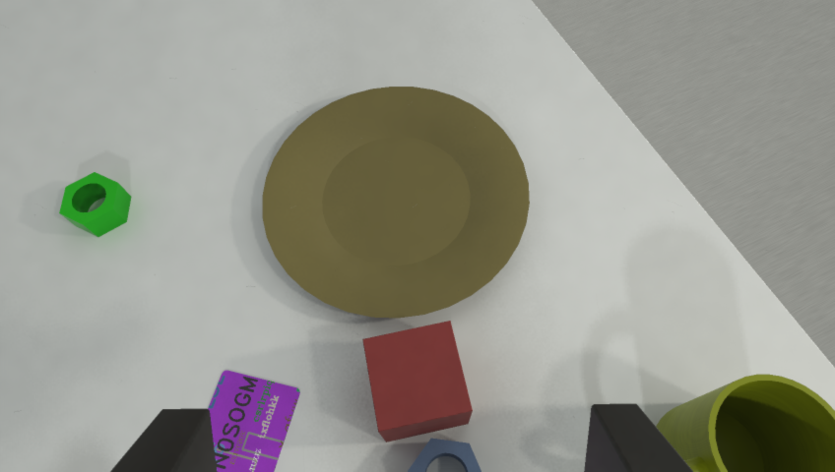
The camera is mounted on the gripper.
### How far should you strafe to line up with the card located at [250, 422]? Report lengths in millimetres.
The side-to-side move that centers the gripper on the card located at [250, 422] is 96 mm left.

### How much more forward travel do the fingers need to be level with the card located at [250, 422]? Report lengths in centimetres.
Counting only the direction the gripper points, the card located at [250, 422] is ahead of the jaw tips by 21.8 cm.

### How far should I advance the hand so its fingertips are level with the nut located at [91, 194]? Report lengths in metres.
Counting only the direction the gripper points, the nut located at [91, 194] is ahead of the jaw tips by 0.330 m.

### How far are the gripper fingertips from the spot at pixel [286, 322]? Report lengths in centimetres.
Measured at the fingertips, my distance to the spot at pixel [286, 322] is 29.1 cm.

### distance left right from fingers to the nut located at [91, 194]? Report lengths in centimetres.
The side-to-side move that centers the gripper on the nut located at [91, 194] is 23.2 cm left.

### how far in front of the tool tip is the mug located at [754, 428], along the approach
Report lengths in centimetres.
The along-axis distance from the fingertips to the mug located at [754, 428] works out to 18.9 cm.

